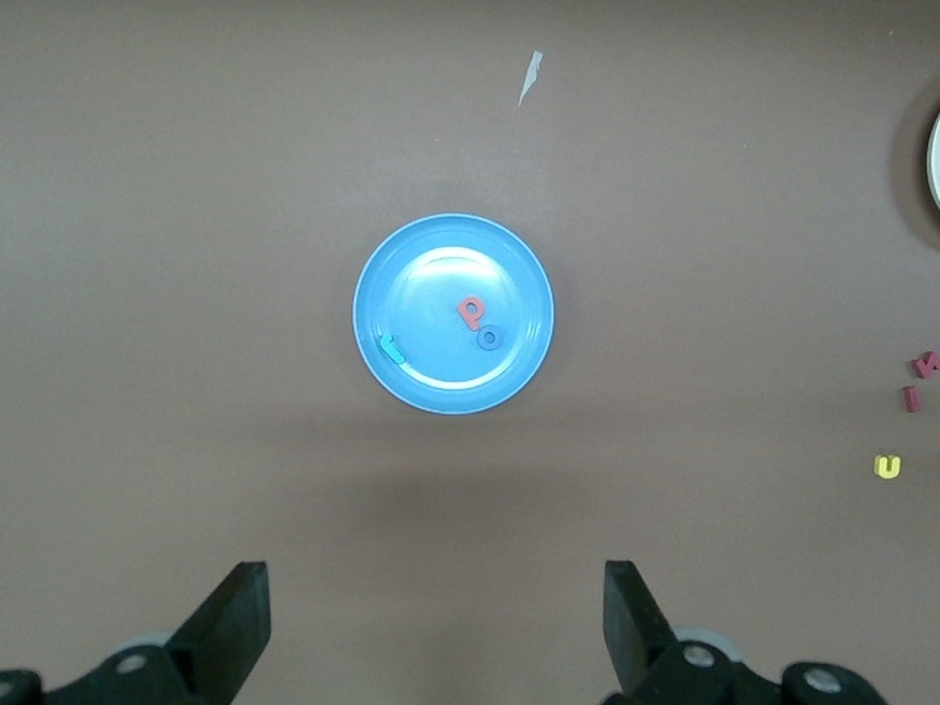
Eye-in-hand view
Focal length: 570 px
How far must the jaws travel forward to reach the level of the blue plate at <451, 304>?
423 millimeters

